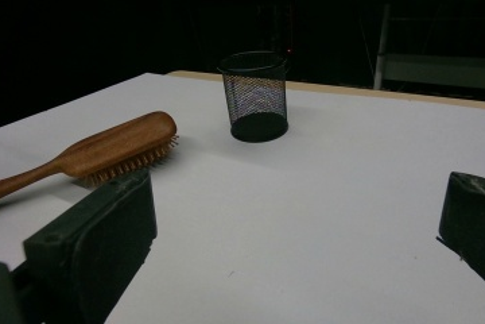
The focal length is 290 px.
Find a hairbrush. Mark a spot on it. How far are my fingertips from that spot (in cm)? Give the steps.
Where the fingertips would meet: pixel (293, 178), depth ≈ 11.2 cm
Hairbrush: pixel (96, 154), depth ≈ 31.5 cm
Ahead = object depth − fingertip depth = 31.5 − 11.2 = 20.3 cm
Right of the fingertips ≈ -19.7 cm
Down from the fingertips ≈ -1.4 cm
Distance = √(ahead² + right² + down²) = √(20.3² + (-19.7)² + (-1.4)²) = 28.3 cm
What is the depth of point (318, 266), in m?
0.22
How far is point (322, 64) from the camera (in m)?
1.85
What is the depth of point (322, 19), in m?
1.72
